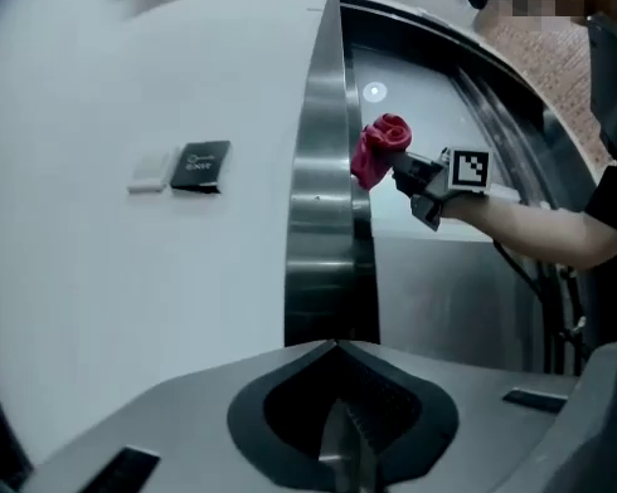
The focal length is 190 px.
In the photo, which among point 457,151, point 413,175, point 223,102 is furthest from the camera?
point 223,102

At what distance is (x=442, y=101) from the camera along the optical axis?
62.8cm

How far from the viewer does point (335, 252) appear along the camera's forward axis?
0.205m

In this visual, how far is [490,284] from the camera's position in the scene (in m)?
0.395

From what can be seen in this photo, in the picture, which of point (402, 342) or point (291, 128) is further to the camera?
point (402, 342)

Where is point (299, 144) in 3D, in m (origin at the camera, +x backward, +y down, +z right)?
(-0.246, -0.142, -0.017)

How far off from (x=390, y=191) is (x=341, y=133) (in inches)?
11.22

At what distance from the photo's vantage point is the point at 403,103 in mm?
595

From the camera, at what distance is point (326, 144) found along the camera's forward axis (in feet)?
0.803

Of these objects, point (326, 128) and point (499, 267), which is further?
point (499, 267)

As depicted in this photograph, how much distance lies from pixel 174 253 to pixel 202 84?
41.1cm

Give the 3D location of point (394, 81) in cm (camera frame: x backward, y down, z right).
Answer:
(-65.1, -78.9, 37.6)

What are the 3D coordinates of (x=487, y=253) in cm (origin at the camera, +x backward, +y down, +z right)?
(-41.9, 2.8, 53.5)

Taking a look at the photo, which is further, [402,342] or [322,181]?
[402,342]

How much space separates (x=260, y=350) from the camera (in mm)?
212

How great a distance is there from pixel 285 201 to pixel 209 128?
0.726 feet

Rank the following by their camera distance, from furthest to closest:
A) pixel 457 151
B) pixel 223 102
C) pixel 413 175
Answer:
pixel 223 102, pixel 413 175, pixel 457 151

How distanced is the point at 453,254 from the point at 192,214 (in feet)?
1.923

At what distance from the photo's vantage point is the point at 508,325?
1.182ft

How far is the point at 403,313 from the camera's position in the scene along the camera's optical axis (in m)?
0.387

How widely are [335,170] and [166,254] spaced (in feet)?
0.848

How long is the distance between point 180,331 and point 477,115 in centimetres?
137.0

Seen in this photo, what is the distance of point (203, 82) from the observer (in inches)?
13.88
